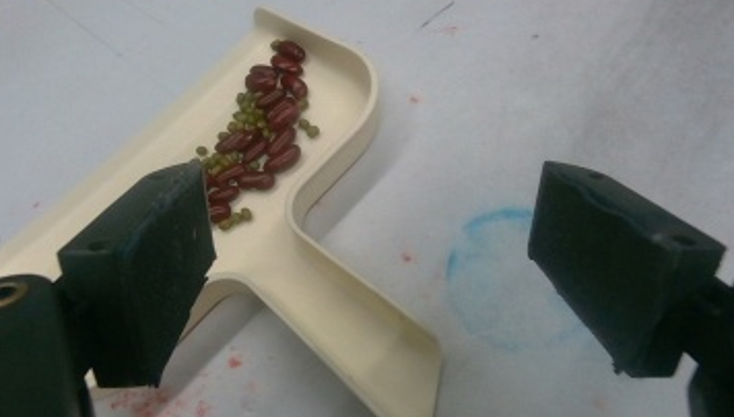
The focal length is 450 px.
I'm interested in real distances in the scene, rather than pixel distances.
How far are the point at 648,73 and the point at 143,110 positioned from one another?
0.23 meters

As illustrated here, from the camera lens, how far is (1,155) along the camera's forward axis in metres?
0.22

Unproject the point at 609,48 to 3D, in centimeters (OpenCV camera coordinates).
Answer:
(9.8, -6.5, 18.7)

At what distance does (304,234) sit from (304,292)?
2.1cm

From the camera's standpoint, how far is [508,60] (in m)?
0.19

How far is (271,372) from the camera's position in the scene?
5.74 inches

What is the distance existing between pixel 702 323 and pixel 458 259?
83 mm

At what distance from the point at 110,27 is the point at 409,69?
0.618 ft

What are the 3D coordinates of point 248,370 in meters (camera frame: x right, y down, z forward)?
(-0.040, 0.054, 0.147)

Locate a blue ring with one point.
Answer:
(504,275)

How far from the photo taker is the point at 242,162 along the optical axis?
0.19 meters

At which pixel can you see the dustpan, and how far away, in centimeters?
(324, 281), 15.9 centimeters

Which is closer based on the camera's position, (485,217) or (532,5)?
(485,217)

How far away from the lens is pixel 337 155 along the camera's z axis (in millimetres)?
171

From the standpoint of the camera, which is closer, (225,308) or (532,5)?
(225,308)

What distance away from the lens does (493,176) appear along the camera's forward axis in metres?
0.17

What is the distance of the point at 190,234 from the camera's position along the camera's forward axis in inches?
3.69

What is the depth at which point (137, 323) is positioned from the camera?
0.235ft

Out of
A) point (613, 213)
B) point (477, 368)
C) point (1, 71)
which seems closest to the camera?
point (613, 213)
